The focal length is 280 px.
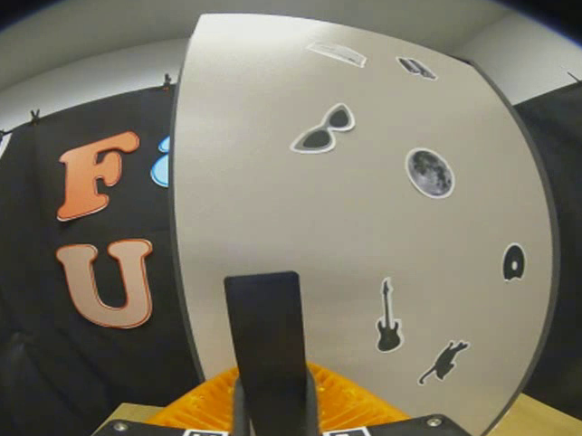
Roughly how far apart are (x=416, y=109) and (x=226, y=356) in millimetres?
258

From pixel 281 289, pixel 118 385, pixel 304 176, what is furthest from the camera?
pixel 118 385

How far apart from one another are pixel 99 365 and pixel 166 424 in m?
0.764

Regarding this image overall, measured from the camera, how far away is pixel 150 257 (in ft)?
1.910

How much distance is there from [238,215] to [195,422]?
0.125 metres

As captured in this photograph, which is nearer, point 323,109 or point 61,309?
point 323,109

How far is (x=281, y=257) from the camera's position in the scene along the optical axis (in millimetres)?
159

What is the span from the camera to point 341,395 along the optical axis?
0.092 meters

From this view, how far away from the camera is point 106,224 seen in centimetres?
56.7

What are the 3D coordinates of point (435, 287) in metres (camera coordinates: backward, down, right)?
(-0.178, 0.053, 0.110)

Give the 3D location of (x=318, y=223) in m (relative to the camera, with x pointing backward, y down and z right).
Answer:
(-0.167, 0.004, 0.016)

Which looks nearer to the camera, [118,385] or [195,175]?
[195,175]

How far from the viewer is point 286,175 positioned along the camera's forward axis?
16.7 cm

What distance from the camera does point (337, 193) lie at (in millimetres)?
172

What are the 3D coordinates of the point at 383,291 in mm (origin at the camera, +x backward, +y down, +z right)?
(-170, 53, 63)

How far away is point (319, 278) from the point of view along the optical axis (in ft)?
0.534

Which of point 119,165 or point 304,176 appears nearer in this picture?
point 304,176

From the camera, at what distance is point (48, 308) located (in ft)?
1.640

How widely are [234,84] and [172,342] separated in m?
0.655

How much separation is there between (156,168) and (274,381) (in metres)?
0.662

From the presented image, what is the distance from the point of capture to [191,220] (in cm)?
15.3

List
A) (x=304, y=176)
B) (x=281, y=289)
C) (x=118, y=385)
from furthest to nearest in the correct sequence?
(x=118, y=385) > (x=304, y=176) > (x=281, y=289)

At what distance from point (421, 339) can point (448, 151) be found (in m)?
0.175
